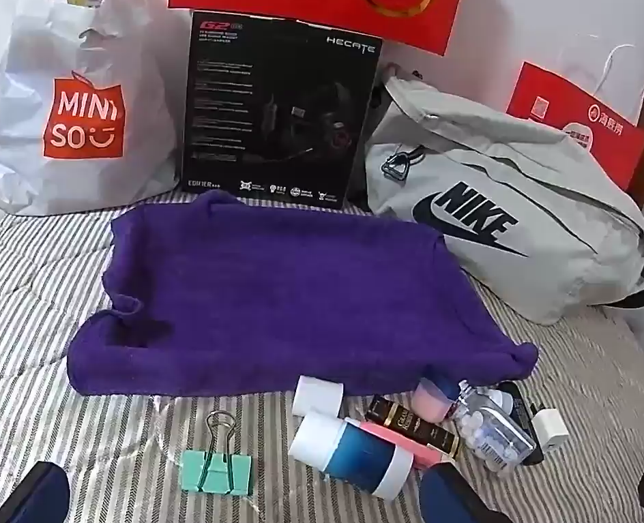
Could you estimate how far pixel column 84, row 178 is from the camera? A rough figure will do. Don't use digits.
three hundred ninety-three millimetres
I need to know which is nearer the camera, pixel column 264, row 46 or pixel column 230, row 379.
pixel column 230, row 379
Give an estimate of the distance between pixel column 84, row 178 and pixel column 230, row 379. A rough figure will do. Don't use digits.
two hundred eighty-seven millimetres
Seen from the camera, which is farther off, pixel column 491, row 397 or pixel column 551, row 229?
pixel column 551, row 229
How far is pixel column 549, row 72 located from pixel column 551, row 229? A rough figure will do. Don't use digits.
two hundred fifty-nine millimetres
